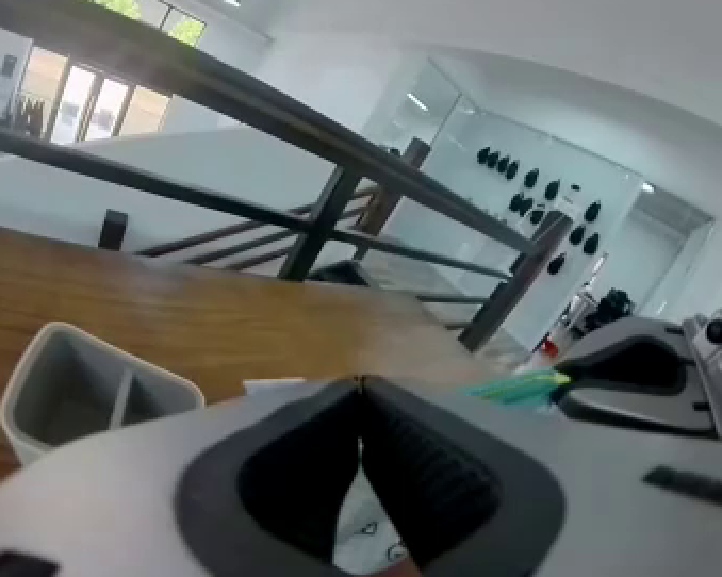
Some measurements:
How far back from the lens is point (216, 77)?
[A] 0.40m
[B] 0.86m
A
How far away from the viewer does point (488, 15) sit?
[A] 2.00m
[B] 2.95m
A
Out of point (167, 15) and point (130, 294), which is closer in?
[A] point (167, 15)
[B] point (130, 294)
B
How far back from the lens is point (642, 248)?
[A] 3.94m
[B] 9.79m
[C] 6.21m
A
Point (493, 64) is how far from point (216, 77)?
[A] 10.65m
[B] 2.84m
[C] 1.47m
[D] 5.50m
B
